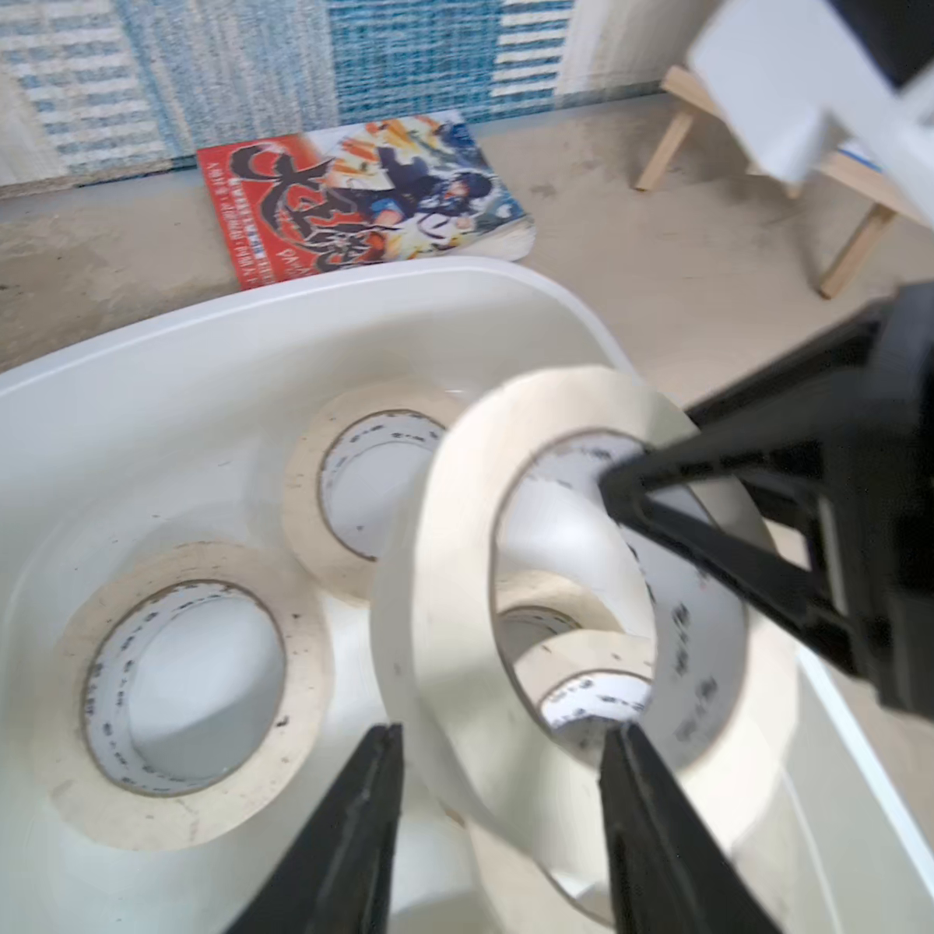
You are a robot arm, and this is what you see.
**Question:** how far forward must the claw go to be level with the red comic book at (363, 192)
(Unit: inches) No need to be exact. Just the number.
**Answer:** 14

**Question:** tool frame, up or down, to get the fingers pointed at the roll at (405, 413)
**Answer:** down

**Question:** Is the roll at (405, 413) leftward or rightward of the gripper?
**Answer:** left

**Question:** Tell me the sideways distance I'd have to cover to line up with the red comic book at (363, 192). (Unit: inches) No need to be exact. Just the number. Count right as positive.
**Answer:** -4

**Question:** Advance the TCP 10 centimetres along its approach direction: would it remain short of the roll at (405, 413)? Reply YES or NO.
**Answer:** YES

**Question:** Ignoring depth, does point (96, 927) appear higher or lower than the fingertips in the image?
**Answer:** lower

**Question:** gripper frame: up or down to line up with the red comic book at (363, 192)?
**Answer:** up

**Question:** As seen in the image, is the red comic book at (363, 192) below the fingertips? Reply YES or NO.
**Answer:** NO

